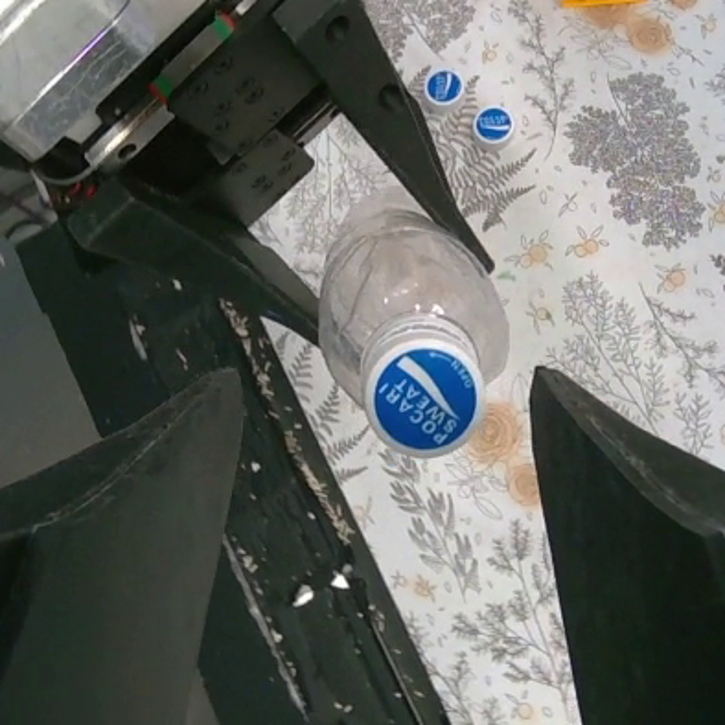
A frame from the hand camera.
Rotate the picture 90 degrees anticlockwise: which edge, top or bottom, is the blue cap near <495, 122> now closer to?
Top.
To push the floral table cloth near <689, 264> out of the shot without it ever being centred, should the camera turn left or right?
Left.
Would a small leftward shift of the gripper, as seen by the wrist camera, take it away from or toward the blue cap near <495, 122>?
Away from.
